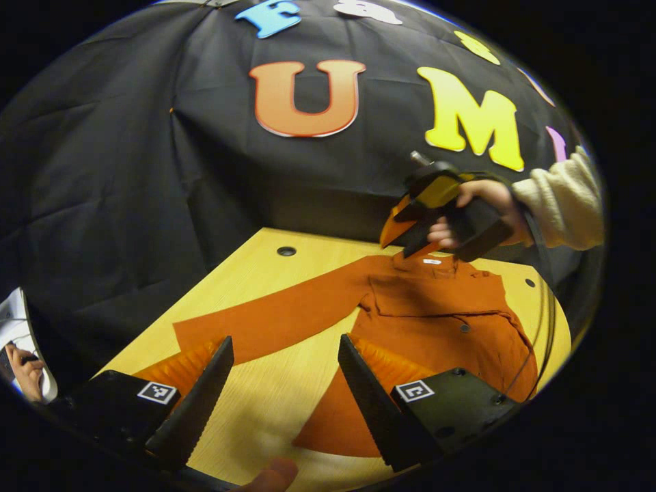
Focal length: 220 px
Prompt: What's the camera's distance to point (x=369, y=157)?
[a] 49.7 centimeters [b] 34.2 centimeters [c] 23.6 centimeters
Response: [a] 49.7 centimeters

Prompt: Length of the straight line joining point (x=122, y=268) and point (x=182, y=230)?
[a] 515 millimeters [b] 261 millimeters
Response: [b] 261 millimeters

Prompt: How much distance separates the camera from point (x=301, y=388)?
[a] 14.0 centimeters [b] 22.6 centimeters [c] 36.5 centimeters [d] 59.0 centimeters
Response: [b] 22.6 centimeters

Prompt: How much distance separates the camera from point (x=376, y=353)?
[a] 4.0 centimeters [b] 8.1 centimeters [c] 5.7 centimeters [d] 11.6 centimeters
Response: [d] 11.6 centimeters

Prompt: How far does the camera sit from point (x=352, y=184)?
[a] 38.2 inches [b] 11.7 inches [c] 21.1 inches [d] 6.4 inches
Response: [c] 21.1 inches

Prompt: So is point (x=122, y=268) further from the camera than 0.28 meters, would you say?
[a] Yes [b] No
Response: [a] Yes

